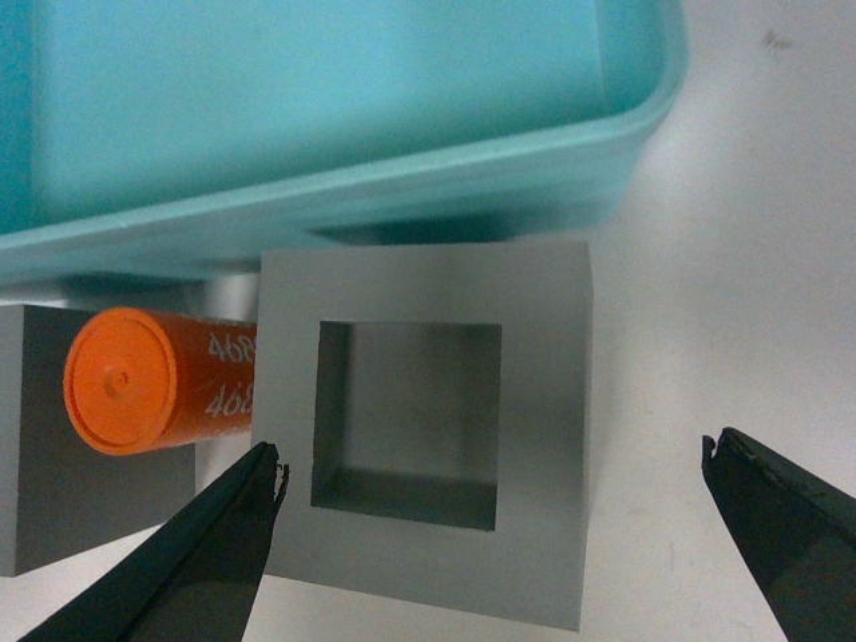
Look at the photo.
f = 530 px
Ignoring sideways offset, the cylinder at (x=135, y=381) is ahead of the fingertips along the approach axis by 5.8 centimeters.
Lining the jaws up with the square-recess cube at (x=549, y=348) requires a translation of 2.1 centimeters to the right and 0.1 centimeters up.
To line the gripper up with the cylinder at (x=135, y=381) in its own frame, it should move 9.9 centimeters to the left and 2.7 centimeters down.
